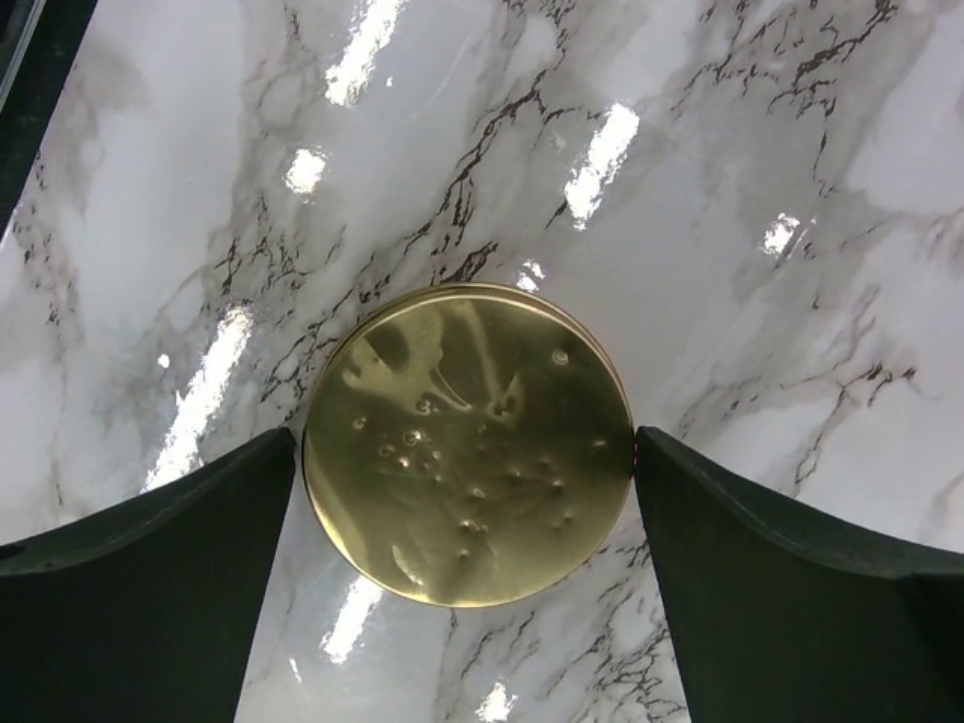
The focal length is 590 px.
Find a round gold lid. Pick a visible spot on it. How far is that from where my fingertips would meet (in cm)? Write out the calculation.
Where the fingertips would meet: at (461, 443), depth ≈ 14.9 cm
Round gold lid: at (467, 451), depth ≈ 13.8 cm
Forward = object depth − fingertip depth = 13.8 − 14.9 = -1.1 cm
Right of the fingertips ≈ 0.2 cm
Down from the fingertips ≈ 0.1 cm
Straight-line distance = √(forward² + right² + down²) = √((-1.1)² + 0.2² + 0.1²) = 1.1 cm
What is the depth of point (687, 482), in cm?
10.9
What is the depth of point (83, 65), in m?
0.13
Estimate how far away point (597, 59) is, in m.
0.14
